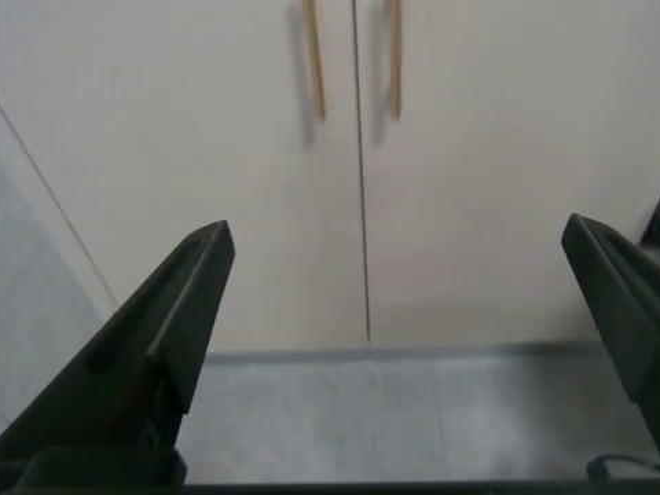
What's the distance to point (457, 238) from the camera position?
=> 61.2 cm.
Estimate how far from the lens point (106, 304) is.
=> Looks like 70.4 cm.
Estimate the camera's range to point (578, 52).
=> Roughly 44.2 cm from the viewpoint.
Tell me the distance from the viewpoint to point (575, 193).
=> Estimated at 55.6 cm.
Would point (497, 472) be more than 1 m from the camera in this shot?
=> no
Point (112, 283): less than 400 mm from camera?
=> no
